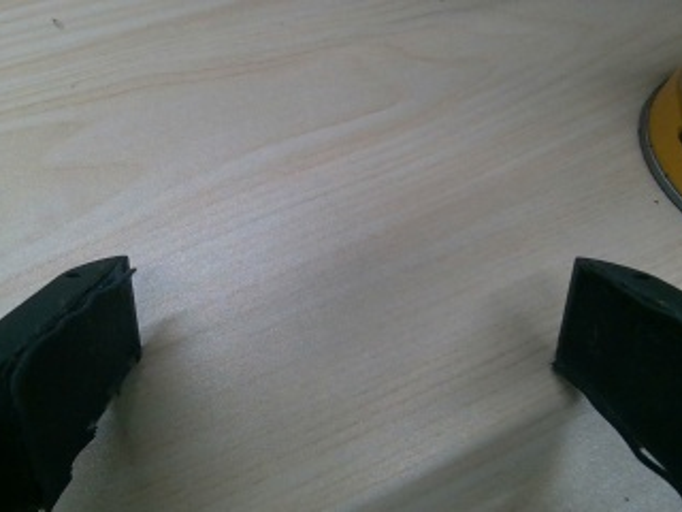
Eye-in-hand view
Q1. If I'm looking through this camera, how far away is the spot at pixel 657,158?
[1] 12.8 cm
[2] 21.2 cm
[3] 7.8 cm
A1. 1

Q2. Depth to the spot at pixel 480,382, please.
[1] 6.3 cm
[2] 10.3 cm
A2. 2

Q3. Determine the additional camera distance of the spot at pixel 26,158 over the spot at pixel 284,491.
[1] 3.0 cm
[2] 1.6 cm
A3. 1

Q4. What distance is the spot at pixel 320,481 from the camera at?
[1] 9.2 cm
[2] 13.8 cm
A4. 1

Q5. Could you estimate how far the spot at pixel 480,327 is from the camera?
[1] 17.1 cm
[2] 27.0 cm
[3] 10.9 cm
A5. 3

Q6. How much distance separates the camera from the spot at pixel 58,455?
[1] 2.1 cm
[2] 6.3 cm
[3] 11.1 cm
[4] 3.6 cm
A6. 2

Q7. Can you measure the spot at pixel 58,455 to the spot at pixel 26,158?
[1] 27.7 cm
[2] 48.0 cm
[3] 9.2 cm
[4] 16.0 cm
A7. 3

Q8. How far are the spot at pixel 480,382 and the spot at pixel 284,491 from each other?
[1] 3.0 cm
[2] 4.7 cm
A8. 2

